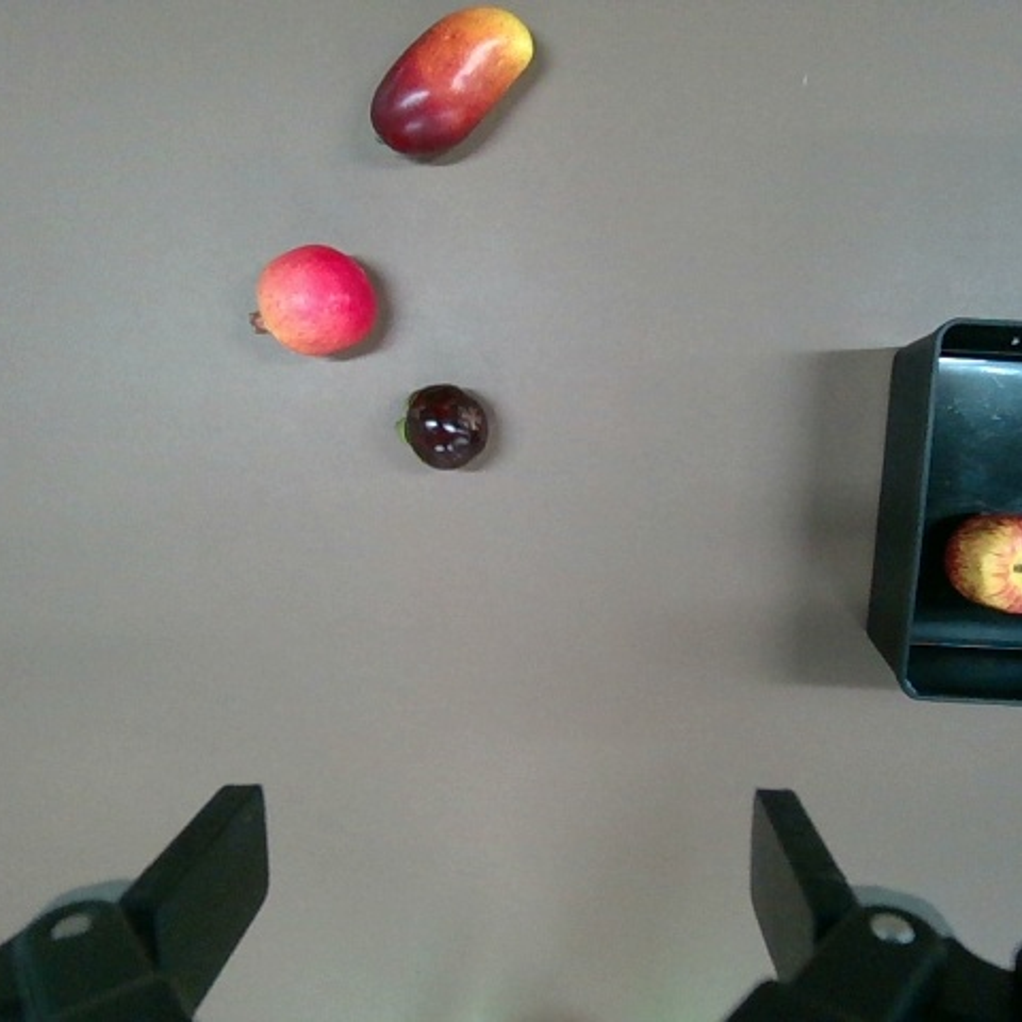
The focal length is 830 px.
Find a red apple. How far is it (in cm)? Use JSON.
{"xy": [320, 307], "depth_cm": 55.5}
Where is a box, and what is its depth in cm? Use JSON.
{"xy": [1001, 424], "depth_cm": 60.1}
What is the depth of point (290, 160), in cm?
60.3
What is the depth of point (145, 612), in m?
0.659
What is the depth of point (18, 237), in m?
0.622
